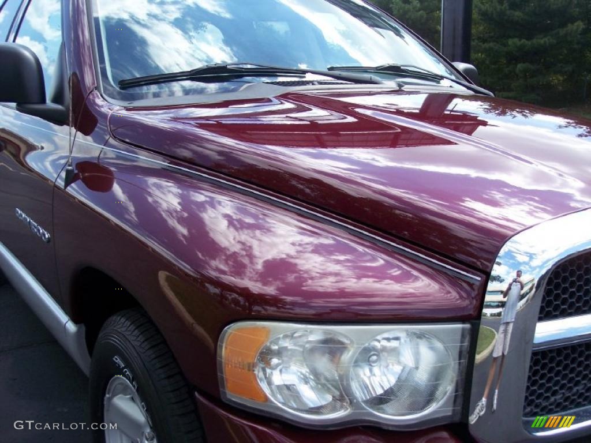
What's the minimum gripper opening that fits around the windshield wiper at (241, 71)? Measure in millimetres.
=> 42 mm.
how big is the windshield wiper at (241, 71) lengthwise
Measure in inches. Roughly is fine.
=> 31 in.
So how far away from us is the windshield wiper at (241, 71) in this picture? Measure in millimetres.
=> 2783 mm.
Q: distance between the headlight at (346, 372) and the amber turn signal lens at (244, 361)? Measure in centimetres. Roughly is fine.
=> 20 cm.
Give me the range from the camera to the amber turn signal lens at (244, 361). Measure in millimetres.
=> 1792 mm.
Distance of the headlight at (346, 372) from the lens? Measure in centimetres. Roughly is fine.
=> 176 cm.
